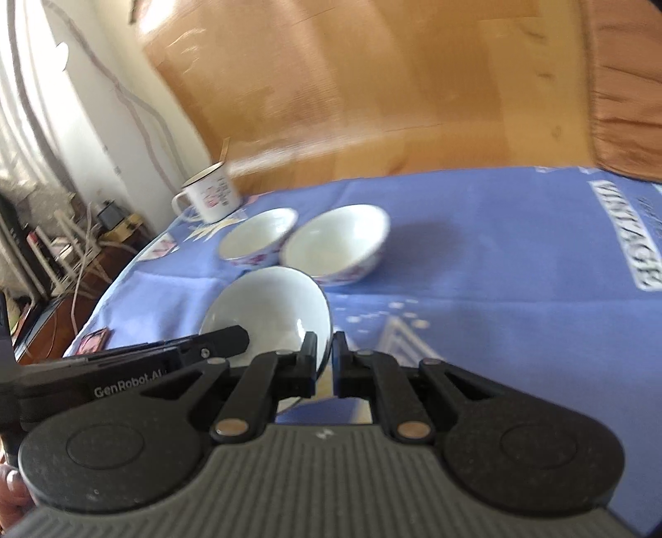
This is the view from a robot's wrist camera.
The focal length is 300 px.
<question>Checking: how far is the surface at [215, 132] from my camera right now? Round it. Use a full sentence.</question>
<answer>The distance between the lens and the surface at [215, 132] is 0.59m.</answer>
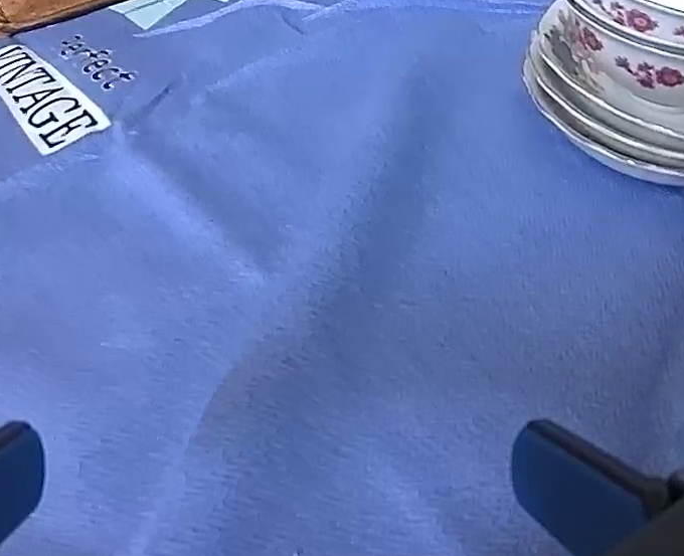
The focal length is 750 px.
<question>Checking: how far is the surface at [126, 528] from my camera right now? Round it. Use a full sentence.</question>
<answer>The distance between the lens and the surface at [126, 528] is 0.19m.</answer>
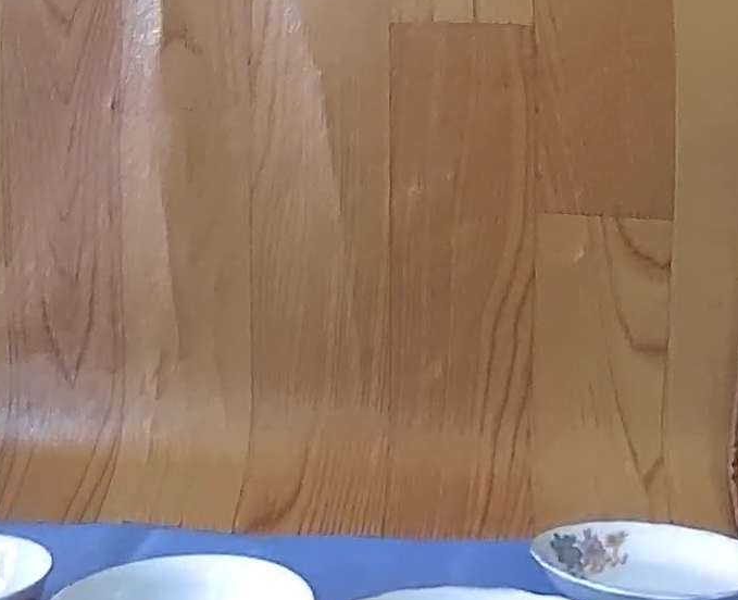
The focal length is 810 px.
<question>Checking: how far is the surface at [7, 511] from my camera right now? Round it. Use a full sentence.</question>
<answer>The distance between the lens and the surface at [7, 511] is 0.48m.</answer>
